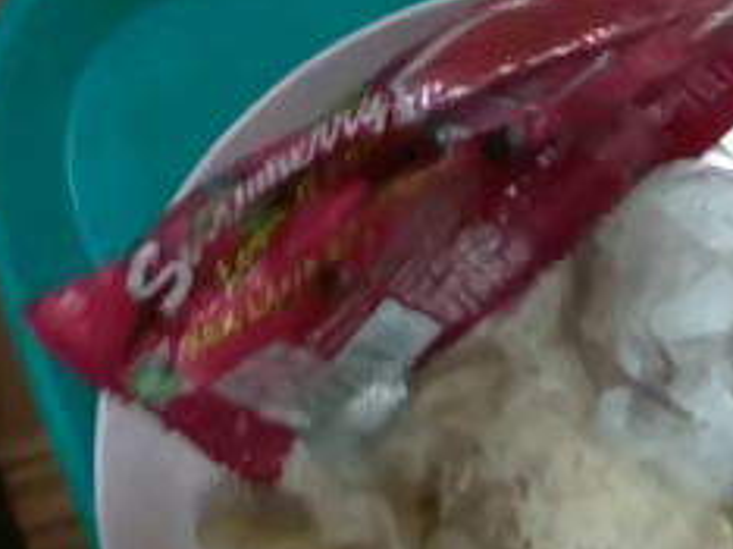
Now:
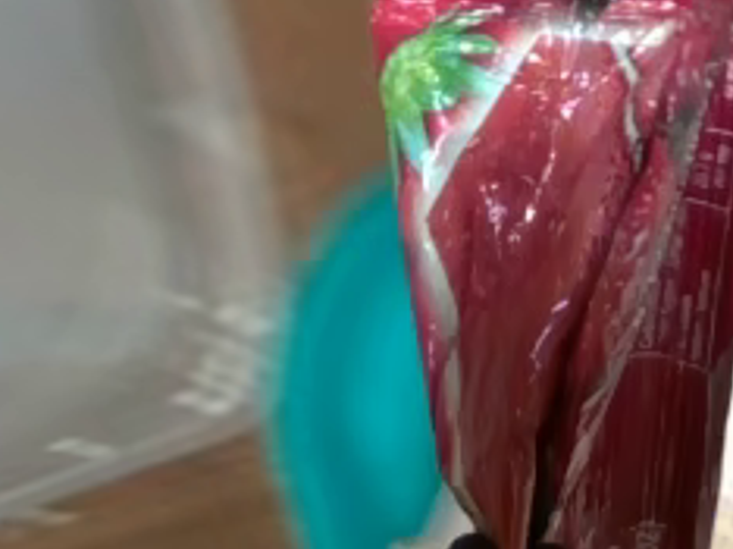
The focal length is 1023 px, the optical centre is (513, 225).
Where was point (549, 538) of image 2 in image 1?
on the gripper
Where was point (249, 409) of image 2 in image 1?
out of view
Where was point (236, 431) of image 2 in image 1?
out of view
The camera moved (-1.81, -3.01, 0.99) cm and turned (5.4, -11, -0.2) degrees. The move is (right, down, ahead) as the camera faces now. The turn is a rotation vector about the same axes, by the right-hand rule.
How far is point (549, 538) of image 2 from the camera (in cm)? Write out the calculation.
In image 1: it moves with the camera, so can't triangulate
Depth ≈ 8.9 cm
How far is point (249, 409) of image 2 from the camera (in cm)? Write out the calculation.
In image 1: out of view, so can't triangulate
Depth ≈ 23.2 cm
